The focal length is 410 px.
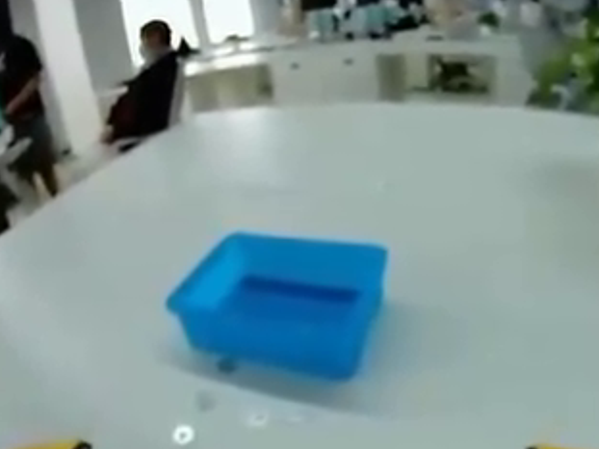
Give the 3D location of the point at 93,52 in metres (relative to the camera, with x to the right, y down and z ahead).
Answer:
(-1.923, -1.629, 3.242)

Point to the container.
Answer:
(276,297)

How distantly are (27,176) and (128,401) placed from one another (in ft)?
7.426

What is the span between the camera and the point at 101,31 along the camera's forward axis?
10.696ft

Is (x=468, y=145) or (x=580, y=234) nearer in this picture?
(x=580, y=234)

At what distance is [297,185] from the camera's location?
2.118 ft

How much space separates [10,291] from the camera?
491 millimetres

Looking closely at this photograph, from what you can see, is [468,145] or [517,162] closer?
[517,162]

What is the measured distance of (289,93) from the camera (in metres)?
2.749

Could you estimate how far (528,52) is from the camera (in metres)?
1.940

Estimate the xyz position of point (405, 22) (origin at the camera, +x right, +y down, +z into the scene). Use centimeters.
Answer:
(130.3, -253.5, 453.1)

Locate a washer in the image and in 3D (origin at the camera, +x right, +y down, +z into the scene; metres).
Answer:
(183, 434), at (-0.089, 0.158, 0.272)

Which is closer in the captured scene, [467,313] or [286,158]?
[467,313]

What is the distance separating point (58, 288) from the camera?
19.00 inches

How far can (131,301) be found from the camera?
434 mm

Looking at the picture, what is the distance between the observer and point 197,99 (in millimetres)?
3366

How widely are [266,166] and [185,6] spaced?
5.270m

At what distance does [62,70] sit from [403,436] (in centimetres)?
415.9

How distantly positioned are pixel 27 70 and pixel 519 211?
7.986 ft
